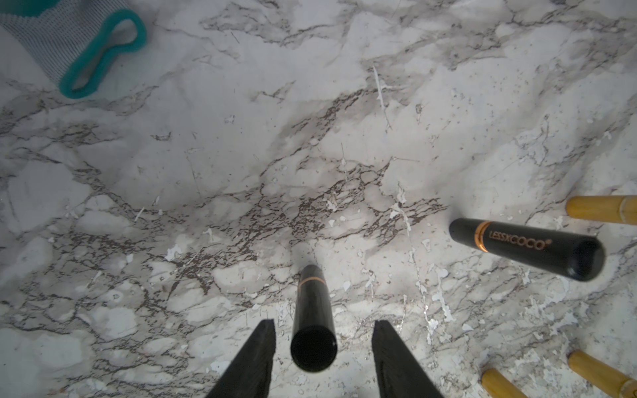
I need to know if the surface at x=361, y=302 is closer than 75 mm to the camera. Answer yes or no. no
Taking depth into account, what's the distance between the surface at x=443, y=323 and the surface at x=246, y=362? It comes to 170 mm.
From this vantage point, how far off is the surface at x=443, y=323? Around 179 mm.
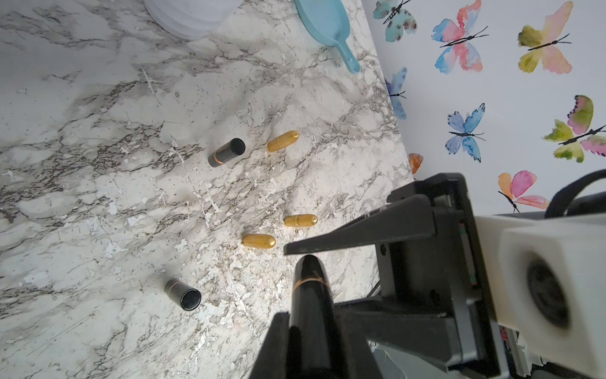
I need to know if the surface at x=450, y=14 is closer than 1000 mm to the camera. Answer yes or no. yes
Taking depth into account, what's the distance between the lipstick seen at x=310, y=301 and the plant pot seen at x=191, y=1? It comes to 314 mm.
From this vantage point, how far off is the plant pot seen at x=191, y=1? Around 267 mm.
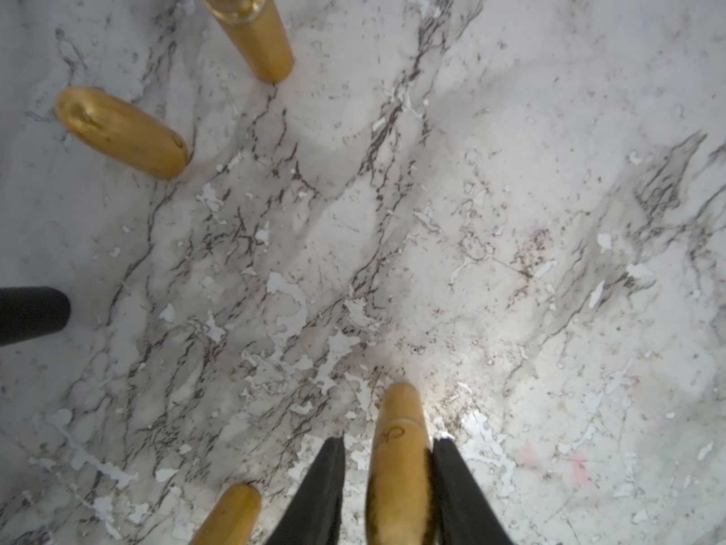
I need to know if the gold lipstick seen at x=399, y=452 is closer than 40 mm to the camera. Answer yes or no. no
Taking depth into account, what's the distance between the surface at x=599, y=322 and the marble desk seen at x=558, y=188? It comes to 58 mm.
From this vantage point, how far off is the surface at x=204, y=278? Around 131 mm.
